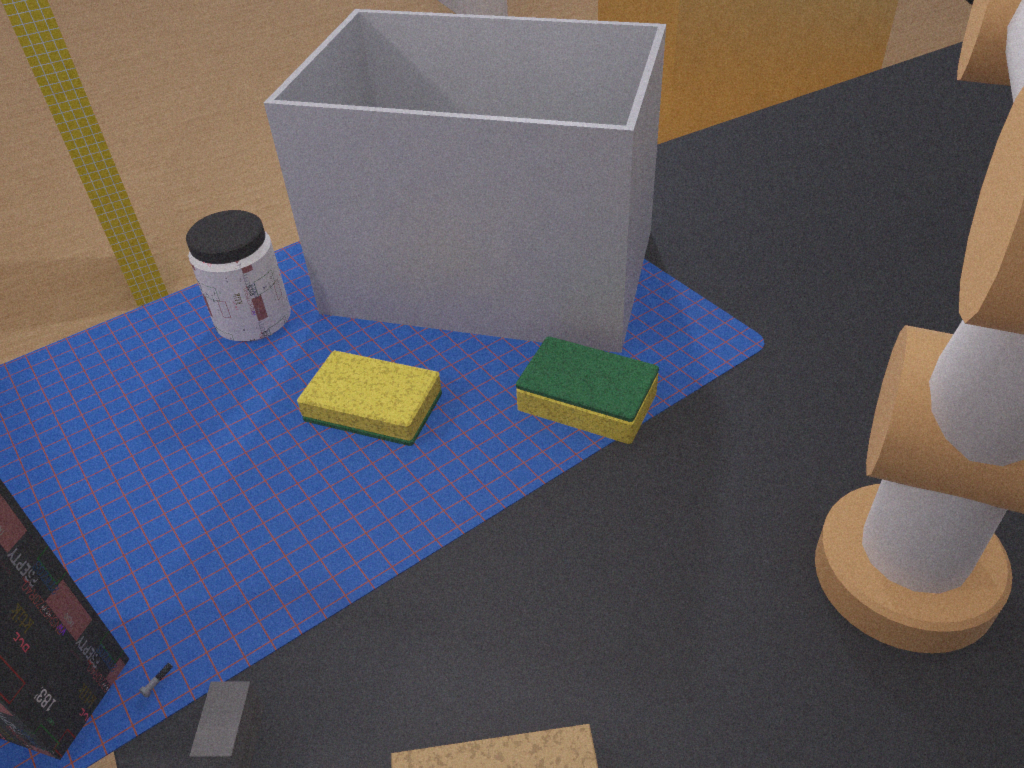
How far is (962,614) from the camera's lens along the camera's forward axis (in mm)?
543

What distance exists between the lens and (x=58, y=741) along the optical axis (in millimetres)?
532

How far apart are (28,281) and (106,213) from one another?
1.404 feet

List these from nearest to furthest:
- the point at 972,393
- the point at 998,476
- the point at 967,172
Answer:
the point at 972,393, the point at 998,476, the point at 967,172

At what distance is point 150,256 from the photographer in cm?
194.4

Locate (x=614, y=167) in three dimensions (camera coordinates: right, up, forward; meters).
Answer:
(0.078, 0.166, 0.657)

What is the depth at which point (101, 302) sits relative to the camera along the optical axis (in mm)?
2027

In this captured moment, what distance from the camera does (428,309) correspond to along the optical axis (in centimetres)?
80.8

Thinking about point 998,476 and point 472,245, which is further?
point 472,245

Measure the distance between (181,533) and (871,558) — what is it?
19.74 inches

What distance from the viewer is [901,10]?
303.2 centimetres

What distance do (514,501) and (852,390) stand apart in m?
0.311

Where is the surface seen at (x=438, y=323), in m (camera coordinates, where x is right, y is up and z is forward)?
(-0.070, 0.058, 0.817)

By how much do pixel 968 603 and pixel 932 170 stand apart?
0.613 m

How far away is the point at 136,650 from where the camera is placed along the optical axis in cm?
59.0

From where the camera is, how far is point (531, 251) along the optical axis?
28.80 inches

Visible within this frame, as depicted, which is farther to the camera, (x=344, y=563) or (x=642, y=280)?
(x=642, y=280)
